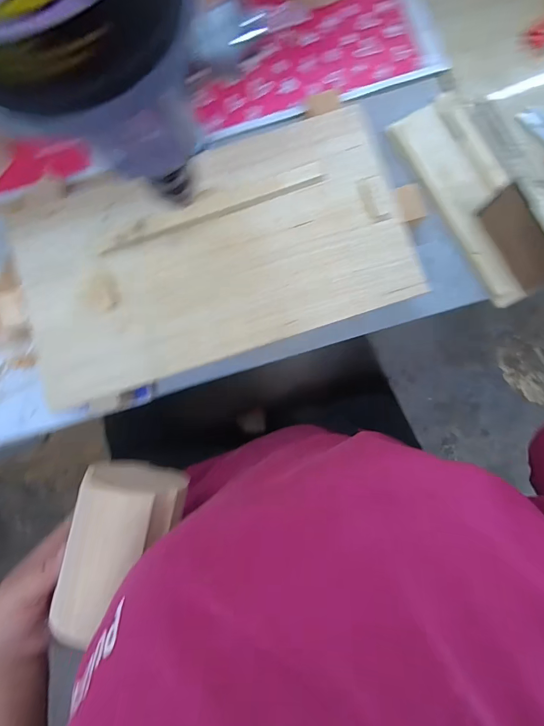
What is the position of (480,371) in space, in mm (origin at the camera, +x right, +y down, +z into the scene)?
(591, 18, 1051)

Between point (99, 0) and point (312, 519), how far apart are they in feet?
0.760

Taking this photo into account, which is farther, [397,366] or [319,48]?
[397,366]

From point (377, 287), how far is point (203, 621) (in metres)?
0.299

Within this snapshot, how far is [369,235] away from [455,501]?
0.258 m

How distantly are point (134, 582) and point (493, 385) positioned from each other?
1072 millimetres

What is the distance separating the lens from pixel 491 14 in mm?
396

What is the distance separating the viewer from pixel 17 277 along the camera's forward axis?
0.395 metres

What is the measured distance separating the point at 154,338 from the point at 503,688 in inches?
13.36

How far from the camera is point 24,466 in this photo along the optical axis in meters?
1.136

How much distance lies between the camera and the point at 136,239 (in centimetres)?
37.6

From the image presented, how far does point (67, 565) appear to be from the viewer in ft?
0.940

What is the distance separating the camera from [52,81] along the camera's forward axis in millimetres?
99

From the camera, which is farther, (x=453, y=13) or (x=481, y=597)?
(x=453, y=13)

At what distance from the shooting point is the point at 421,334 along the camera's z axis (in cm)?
106.9

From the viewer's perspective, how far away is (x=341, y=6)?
0.409m

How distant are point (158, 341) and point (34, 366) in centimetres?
13.7

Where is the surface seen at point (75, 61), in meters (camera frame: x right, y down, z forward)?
(-0.052, -0.081, 0.096)

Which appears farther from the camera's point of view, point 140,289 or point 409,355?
point 409,355

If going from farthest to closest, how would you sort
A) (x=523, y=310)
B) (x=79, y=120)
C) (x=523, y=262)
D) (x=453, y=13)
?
1. (x=523, y=310)
2. (x=453, y=13)
3. (x=523, y=262)
4. (x=79, y=120)

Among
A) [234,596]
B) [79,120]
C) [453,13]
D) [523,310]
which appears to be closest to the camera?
[79,120]

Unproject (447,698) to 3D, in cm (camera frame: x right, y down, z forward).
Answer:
(6.0, 11.2, 13.6)

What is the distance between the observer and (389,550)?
0.189m
